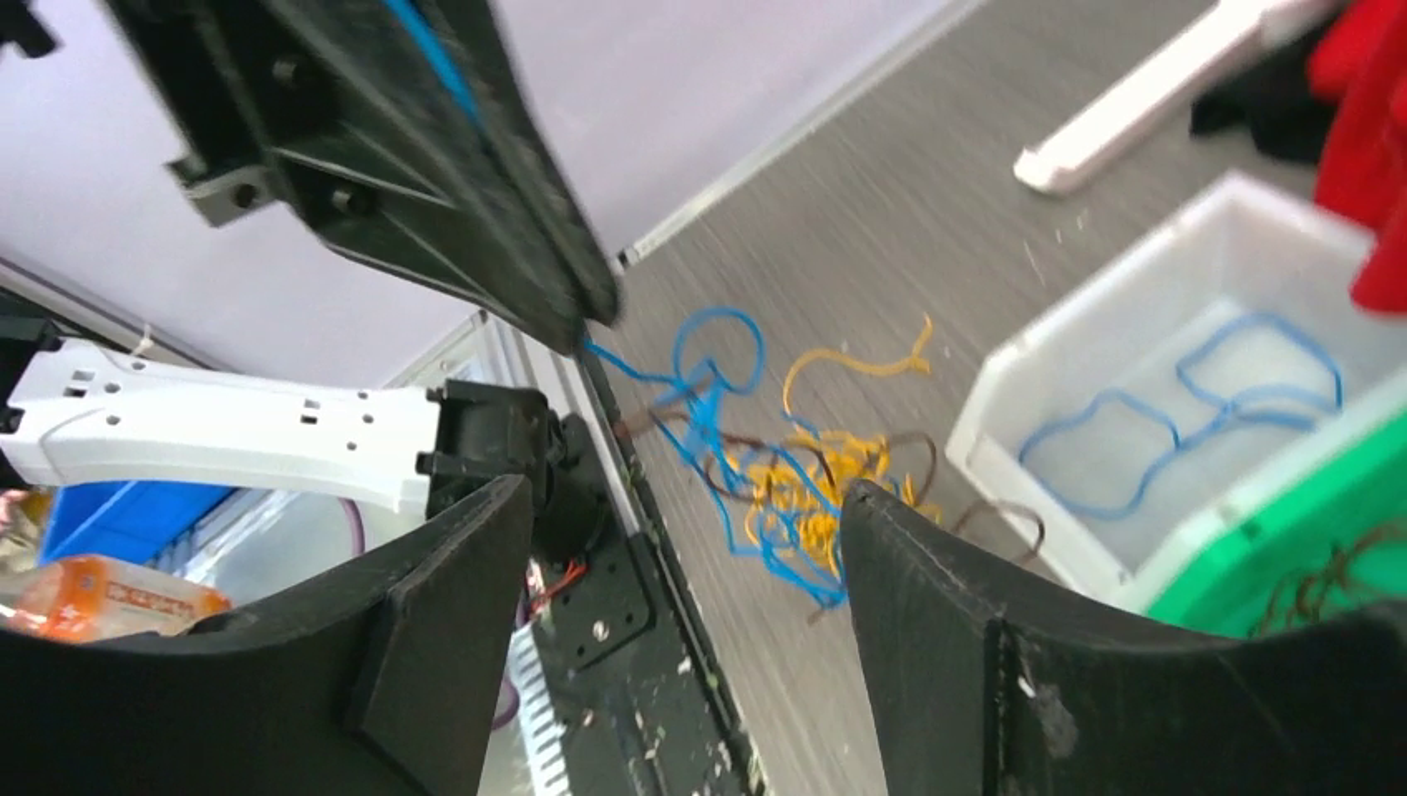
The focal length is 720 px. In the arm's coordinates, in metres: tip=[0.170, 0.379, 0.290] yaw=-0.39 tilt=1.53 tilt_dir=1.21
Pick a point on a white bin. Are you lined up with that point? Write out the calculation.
White bin: pixel (1253, 256)
Spot straight below the gripper: (949, 745)
Error right in the picture ≈ 0.195 m
Error up in the picture ≈ 0.184 m
Picture right, in the arm's axes = (cos(yaw), sin(yaw)) = (cos(-0.39), sin(-0.39)) = (0.925, -0.380)
Picture up, in the arm's axes = (-sin(yaw), cos(yaw)) = (0.380, 0.925)
Move = error right · picture right + error up · picture up = 0.195 · (0.925, -0.380) + 0.184 · (0.380, 0.925) = (0.250, 0.096) m
Target = tip + move = (0.170, 0.379) + (0.250, 0.096) = (0.420, 0.475) m
Distance to move = √(0.250² + 0.096²) = 0.268 m
Lined up (within 0.02 m)? 0.268 ≥ 0.02, so no
